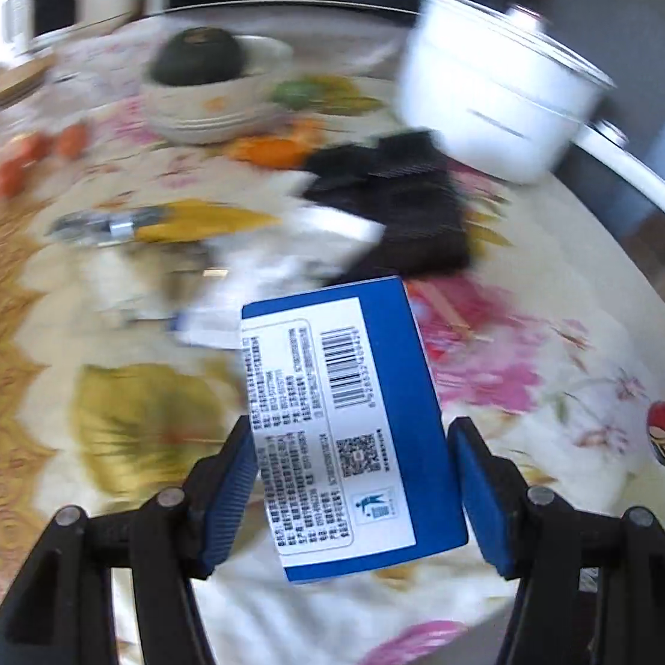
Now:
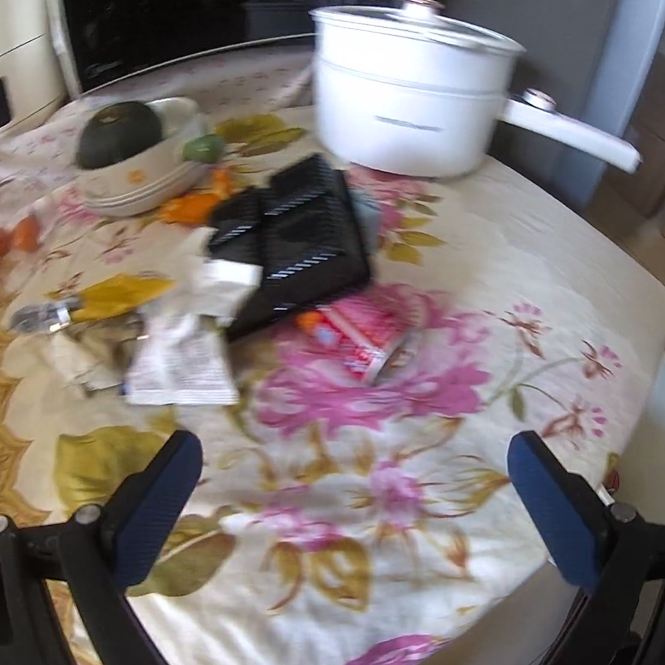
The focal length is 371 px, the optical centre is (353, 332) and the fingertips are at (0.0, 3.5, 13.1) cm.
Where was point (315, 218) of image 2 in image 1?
[431, 191]
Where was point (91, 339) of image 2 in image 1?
[149, 262]
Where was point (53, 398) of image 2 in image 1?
[82, 322]
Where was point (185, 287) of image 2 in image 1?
[278, 228]
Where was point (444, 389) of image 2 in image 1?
[503, 384]
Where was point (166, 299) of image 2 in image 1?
[250, 235]
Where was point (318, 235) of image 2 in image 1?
[437, 207]
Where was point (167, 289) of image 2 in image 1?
[263, 223]
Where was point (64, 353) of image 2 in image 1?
[113, 272]
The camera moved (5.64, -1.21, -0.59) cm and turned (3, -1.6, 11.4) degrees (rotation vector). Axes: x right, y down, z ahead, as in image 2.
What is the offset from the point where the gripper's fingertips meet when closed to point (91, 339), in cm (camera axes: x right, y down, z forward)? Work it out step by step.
In image 1: (149, 262)
Lens distortion: too large to triangulate
Depth ≈ 20.2 cm
Right of the camera ≈ -17.5 cm
Down from the camera ≈ 0.5 cm
From the fingertips = (right, down, depth) - fingertips = (-17.5, 0.5, 20.2) - (0.0, 3.5, 13.1) = (-17.5, -3.0, 7.1) cm
Between the fingers? no
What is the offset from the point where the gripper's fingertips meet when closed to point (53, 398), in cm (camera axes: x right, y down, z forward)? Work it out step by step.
In image 1: (82, 322)
Lens distortion: too large to triangulate
Depth ≈ 21.3 cm
Right of the camera ≈ -23.2 cm
Down from the camera ≈ 5.2 cm
From the fingertips = (right, down, depth) - fingertips = (-23.2, 5.2, 21.3) - (0.0, 3.5, 13.1) = (-23.2, 1.7, 8.2) cm
Between the fingers? no
